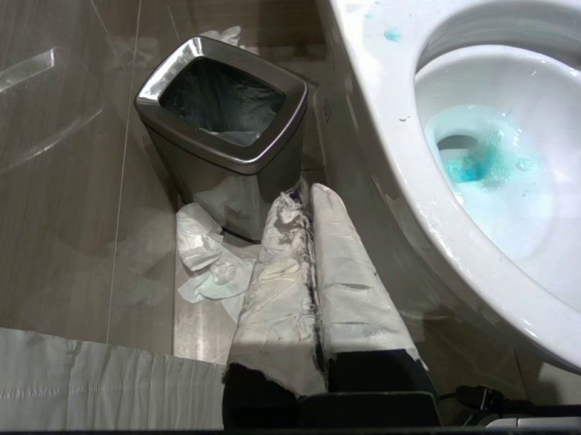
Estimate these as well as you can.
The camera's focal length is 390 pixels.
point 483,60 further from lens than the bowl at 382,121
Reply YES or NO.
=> YES
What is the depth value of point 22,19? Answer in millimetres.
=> Depth: 319 mm.
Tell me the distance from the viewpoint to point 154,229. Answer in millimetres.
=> About 633 mm from the camera.
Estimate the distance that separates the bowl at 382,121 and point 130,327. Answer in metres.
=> Roughly 0.398 m.
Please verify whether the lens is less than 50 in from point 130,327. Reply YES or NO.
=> YES
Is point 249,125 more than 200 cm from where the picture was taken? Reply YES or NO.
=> NO
